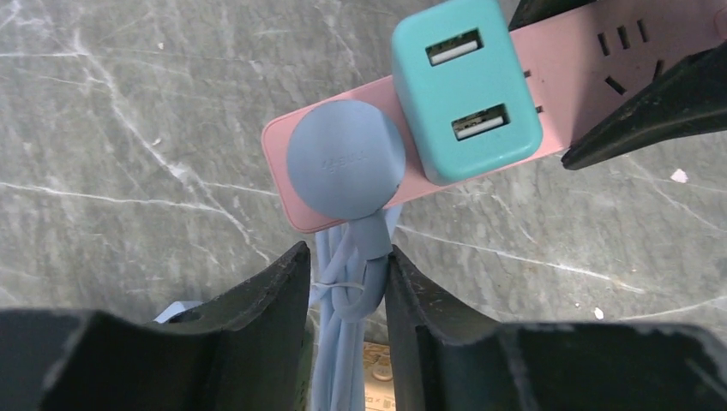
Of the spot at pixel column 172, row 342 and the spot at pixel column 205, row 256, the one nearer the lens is the spot at pixel column 172, row 342.
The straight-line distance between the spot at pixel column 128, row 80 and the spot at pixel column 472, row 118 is 31.9 centimeters.
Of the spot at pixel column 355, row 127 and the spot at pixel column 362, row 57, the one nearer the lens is the spot at pixel column 355, row 127.
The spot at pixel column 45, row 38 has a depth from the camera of 31.2 centimeters.
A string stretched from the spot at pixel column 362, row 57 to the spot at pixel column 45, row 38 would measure 27.4 centimeters.
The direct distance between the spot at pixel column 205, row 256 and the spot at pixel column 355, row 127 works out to 23.4 centimeters.
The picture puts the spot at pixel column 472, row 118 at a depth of 8.5 centimeters.
